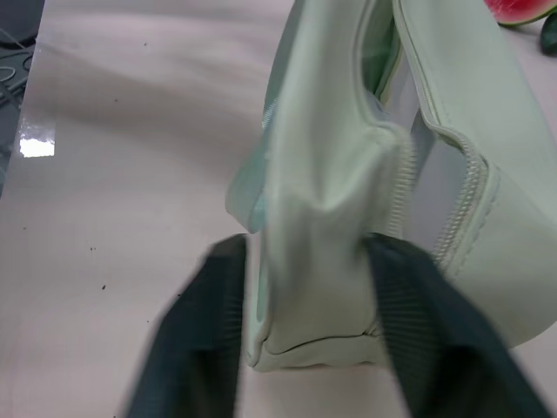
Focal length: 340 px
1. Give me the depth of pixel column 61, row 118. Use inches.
~11.9 inches.
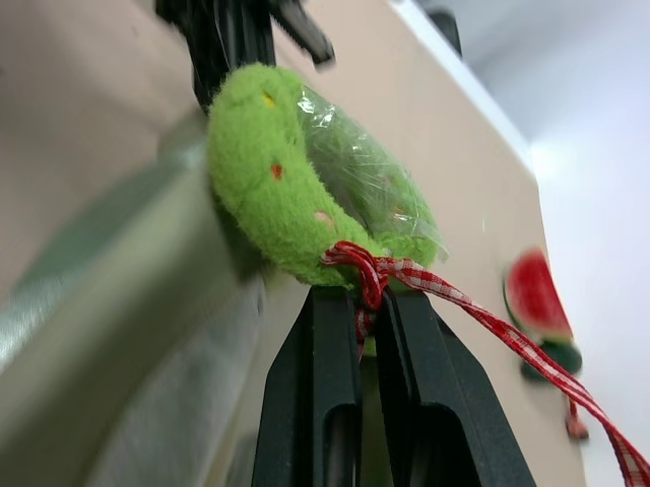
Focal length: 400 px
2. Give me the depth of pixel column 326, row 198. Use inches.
~3.5 inches.
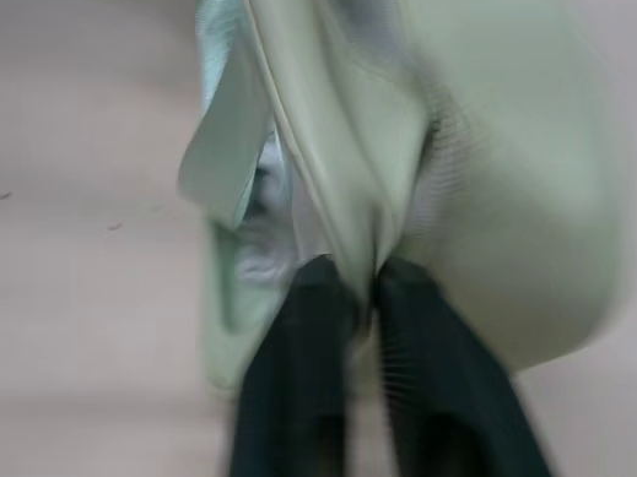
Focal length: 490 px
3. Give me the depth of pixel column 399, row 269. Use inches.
~3.3 inches.
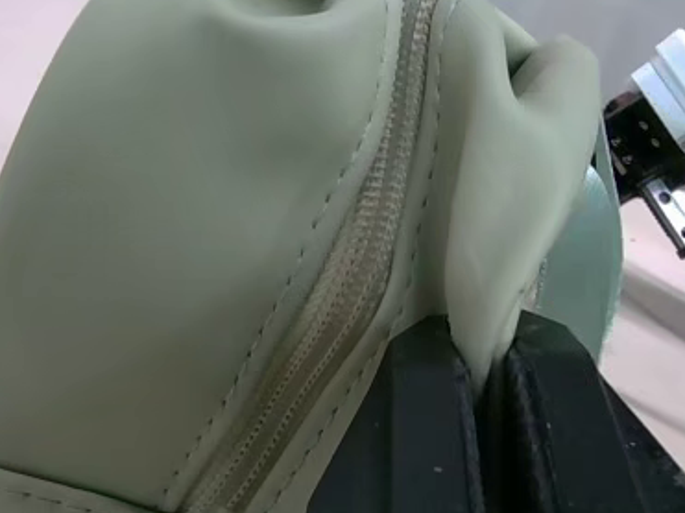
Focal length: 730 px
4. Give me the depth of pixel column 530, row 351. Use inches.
~3.0 inches.
